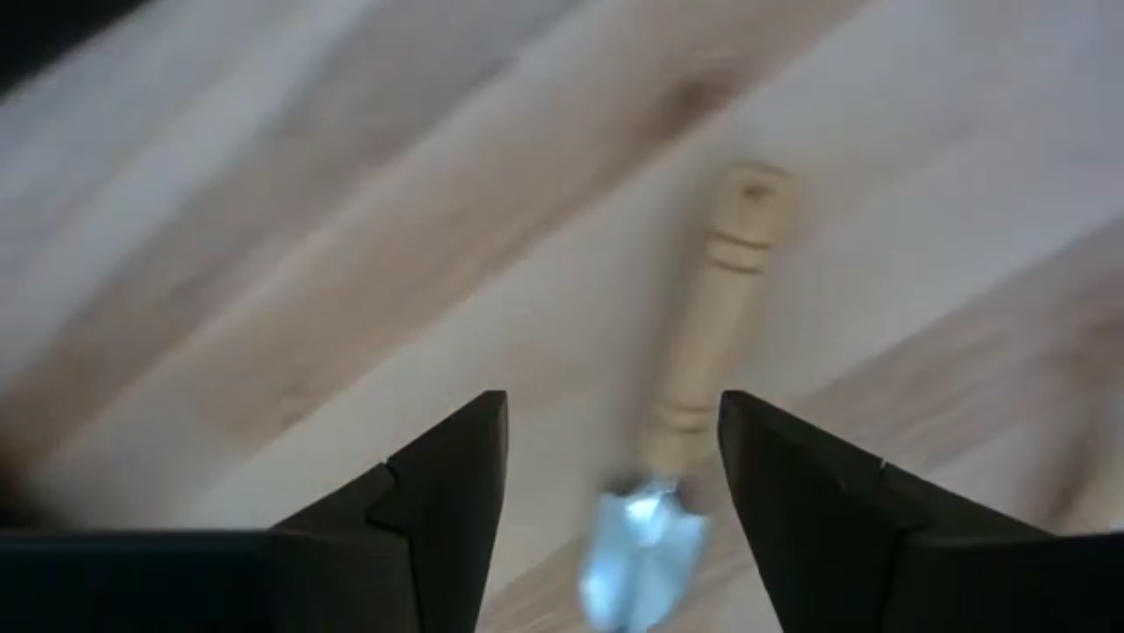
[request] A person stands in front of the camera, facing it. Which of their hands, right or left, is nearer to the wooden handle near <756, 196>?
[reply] Left
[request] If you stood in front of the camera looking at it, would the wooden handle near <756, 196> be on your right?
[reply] No
